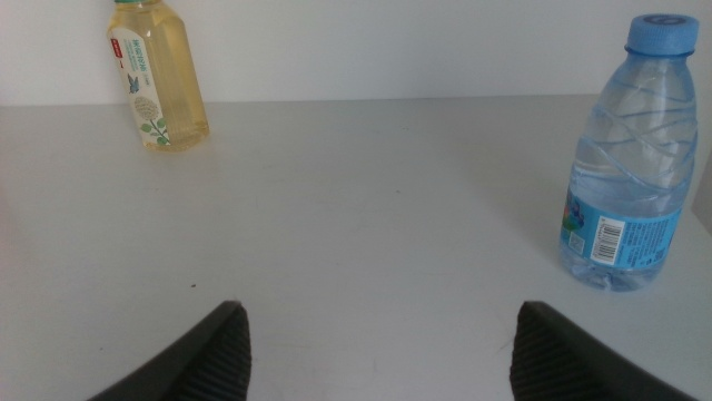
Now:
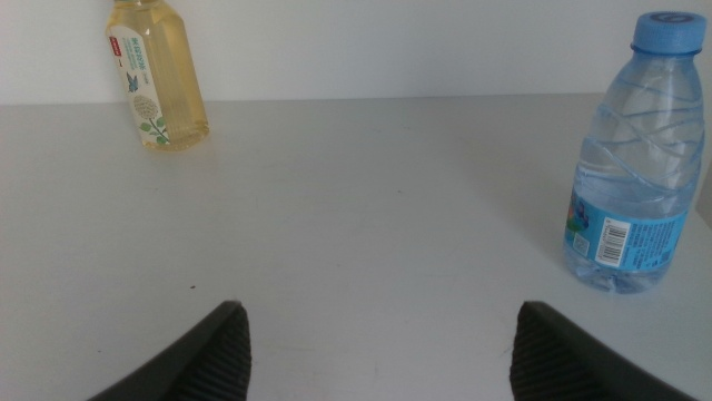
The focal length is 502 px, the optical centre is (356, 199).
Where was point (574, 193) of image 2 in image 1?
[570, 192]
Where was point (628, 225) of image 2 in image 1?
[622, 224]
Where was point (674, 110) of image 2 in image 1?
[667, 111]
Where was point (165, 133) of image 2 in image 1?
[165, 133]
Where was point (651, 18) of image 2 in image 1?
[644, 20]
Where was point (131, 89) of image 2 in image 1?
[132, 90]
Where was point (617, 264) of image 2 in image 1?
[612, 262]
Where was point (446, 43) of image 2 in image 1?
[444, 45]
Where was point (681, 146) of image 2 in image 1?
[674, 146]
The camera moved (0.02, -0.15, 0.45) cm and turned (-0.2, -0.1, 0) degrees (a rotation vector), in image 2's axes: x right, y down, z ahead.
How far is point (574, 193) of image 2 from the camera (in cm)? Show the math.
Same point in image 1: (570, 192)
Lens distortion: small
With the camera's turn undone = (570, 192) rotated by (0.2, 0.1, 0) degrees = (571, 190)
Disparity in x = 571 - 574 = -3 px, too small to triangulate
Depth ~ 32.0 cm
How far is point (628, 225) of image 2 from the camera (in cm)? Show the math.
Same point in image 1: (622, 224)
Lens distortion: small
With the camera's turn undone = (622, 224) rotated by (0.2, 0.1, 0) degrees = (623, 222)
Disparity in x = 623 - 628 = -5 px, too small to triangulate
Depth ~ 29.3 cm
